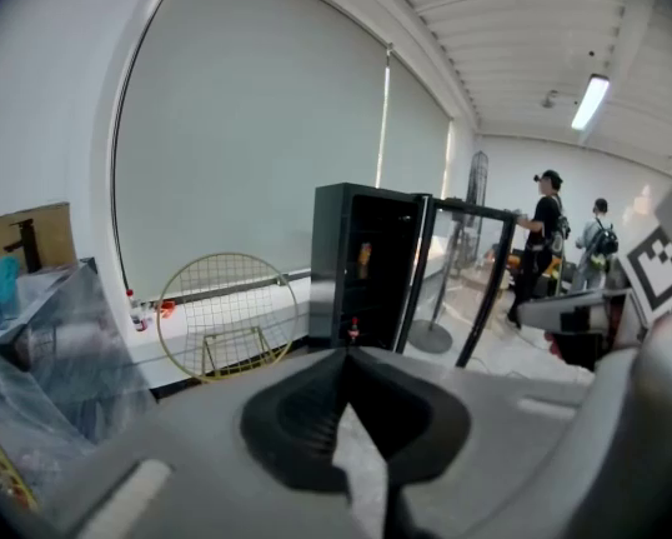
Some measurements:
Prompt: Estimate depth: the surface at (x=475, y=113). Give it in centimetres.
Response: about 222 centimetres

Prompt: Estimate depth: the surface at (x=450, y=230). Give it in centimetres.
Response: about 80 centimetres

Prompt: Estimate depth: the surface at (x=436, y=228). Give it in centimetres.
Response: about 81 centimetres

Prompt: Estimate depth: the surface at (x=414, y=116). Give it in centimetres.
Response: about 151 centimetres

